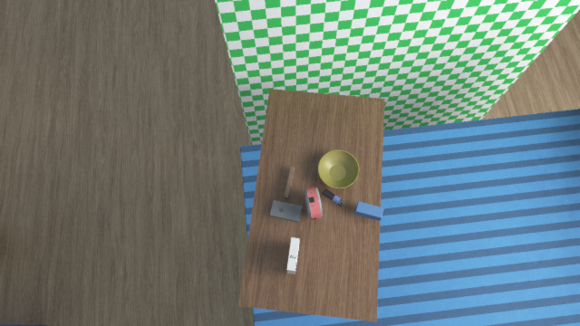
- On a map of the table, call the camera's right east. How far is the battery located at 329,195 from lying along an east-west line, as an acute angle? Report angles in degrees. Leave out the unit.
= 37
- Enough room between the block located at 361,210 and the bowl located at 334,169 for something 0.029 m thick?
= Yes.
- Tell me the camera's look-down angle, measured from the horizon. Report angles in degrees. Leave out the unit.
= 69
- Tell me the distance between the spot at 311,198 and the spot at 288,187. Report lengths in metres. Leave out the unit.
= 0.100
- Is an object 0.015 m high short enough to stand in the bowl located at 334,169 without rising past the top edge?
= Yes.
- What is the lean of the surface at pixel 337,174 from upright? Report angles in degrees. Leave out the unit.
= 89
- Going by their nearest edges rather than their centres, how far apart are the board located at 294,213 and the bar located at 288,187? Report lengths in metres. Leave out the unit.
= 0.013
